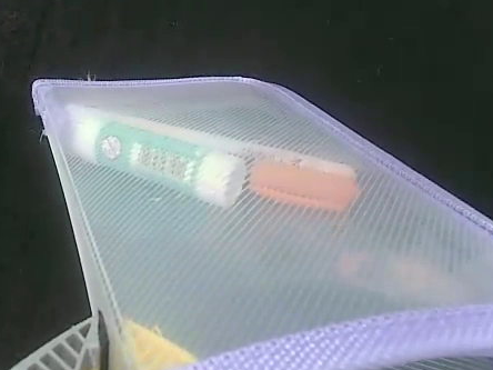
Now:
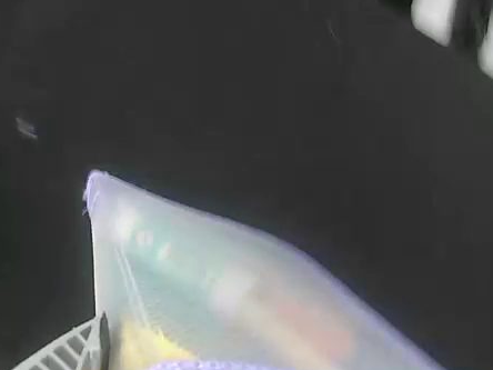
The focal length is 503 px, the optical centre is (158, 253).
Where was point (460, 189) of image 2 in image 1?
out of view
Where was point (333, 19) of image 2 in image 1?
out of view
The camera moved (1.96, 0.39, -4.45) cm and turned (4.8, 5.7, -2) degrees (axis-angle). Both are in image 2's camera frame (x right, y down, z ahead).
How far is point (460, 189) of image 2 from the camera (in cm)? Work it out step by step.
In image 1: out of view, so can't triangulate
Depth by eye ~ 37.2 cm
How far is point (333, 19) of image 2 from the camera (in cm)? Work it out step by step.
In image 1: out of view, so can't triangulate
Depth by eye ~ 35.3 cm
